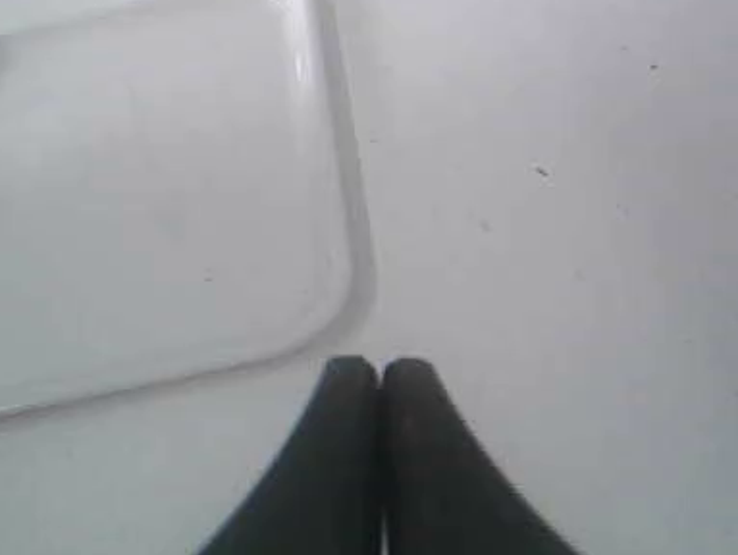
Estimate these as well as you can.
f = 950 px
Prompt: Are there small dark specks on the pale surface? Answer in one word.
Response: Yes

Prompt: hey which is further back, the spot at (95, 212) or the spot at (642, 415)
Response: The spot at (95, 212)

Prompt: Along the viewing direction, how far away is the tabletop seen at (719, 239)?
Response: 31 centimetres

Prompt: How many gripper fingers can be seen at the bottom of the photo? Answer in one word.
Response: Two

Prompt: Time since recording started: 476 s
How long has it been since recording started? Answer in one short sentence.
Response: It has been 476 s since recording started.

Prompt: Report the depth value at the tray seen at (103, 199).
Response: 38 centimetres

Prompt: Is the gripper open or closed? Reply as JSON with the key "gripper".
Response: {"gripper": "closed"}

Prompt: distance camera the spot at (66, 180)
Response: 39 centimetres

